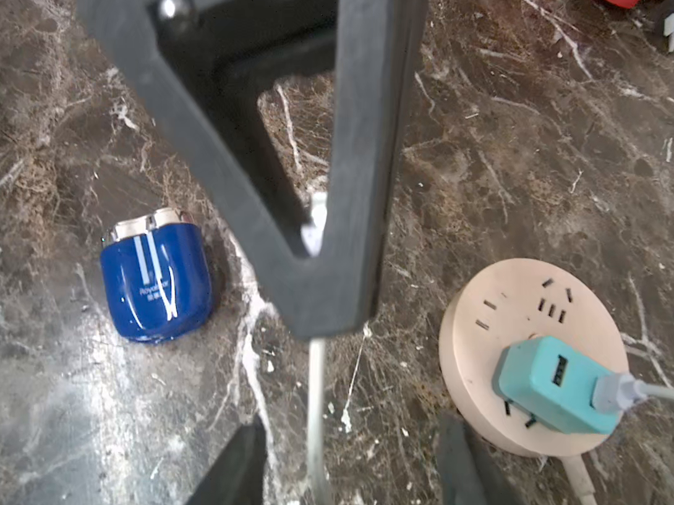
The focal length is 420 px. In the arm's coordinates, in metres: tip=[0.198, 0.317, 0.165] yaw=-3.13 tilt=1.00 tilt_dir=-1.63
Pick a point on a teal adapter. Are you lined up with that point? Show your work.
Teal adapter: pixel (545, 377)
Going straight down, the gripper lands at: (323, 459)
Offset right in the picture ≈ 0.092 m
Offset up in the picture ≈ 0.030 m
Picture right, in the arm's axes = (cos(yaw), sin(yaw)) = (cos(-3.13), sin(-3.13)) = (-1.000, -0.012)
Picture up, in the arm's axes = (-sin(yaw), cos(yaw)) = (0.012, -1.000)
Move = offset right × picture right + offset up × picture up = 0.092 × (-1.000, -0.012) + 0.030 × (0.012, -1.000) = (-0.092, -0.031) m
New position = tip + move = (0.198, 0.317) + (-0.092, -0.031) = (0.106, 0.286) m
Length of the move = √((-0.092)² + (-0.031)²) = 0.097 m
Lined up (within 0.02 m)? 0.097 ≥ 0.02, so no
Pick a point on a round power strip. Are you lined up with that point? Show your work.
Round power strip: pixel (524, 300)
Going straight down, the gripper lands at: (323, 459)
Offset right in the picture ≈ 0.114 m
Offset up in the picture ≈ 0.078 m
Picture right, in the arm's axes = (cos(yaw), sin(yaw)) = (cos(-3.13), sin(-3.13)) = (-1.000, -0.012)
Picture up, in the arm's axes = (-sin(yaw), cos(yaw)) = (0.012, -1.000)
Move = offset right × picture right + offset up × picture up = 0.114 × (-1.000, -0.012) + 0.078 × (0.012, -1.000) = (-0.113, -0.079) m
New position = tip + move = (0.198, 0.317) + (-0.113, -0.079) = (0.085, 0.238) m
Length of the move = √((-0.113)² + (-0.079)²) = 0.138 m
Lined up (within 0.02 m)? 0.138 ≥ 0.02, so no
